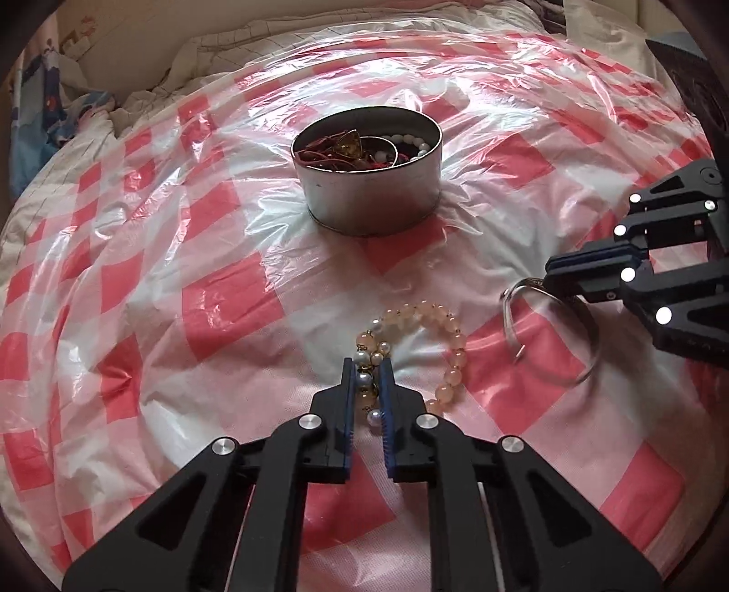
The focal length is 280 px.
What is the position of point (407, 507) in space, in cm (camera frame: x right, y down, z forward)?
(1.7, 8.0, 8.4)

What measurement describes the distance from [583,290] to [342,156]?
164mm

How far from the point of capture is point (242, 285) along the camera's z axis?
0.482 ft

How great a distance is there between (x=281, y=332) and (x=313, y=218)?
0.082 meters

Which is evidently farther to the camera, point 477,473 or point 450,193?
point 450,193

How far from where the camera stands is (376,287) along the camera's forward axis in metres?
0.145

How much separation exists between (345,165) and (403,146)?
52mm

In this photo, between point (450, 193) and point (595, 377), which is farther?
point (450, 193)

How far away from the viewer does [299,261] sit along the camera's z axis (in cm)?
15.5

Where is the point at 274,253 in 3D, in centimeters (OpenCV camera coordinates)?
(-5.2, -2.5, 15.9)

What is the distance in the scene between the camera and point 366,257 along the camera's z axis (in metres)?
0.156

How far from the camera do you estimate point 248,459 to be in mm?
67

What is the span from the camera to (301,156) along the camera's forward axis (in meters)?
0.158

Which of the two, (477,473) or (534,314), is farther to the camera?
(534,314)

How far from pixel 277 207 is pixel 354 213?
65 mm

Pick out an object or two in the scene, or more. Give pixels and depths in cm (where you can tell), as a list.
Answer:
- peach-and-pearl beaded bracelet [413,351]
- bead bracelet [454,336]
- red-and-white checked plastic sheet [219,296]: 14.4 cm
- round metal tin [369,201]: 14.7 cm

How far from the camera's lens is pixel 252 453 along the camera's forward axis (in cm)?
7.0

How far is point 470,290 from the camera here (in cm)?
13.6
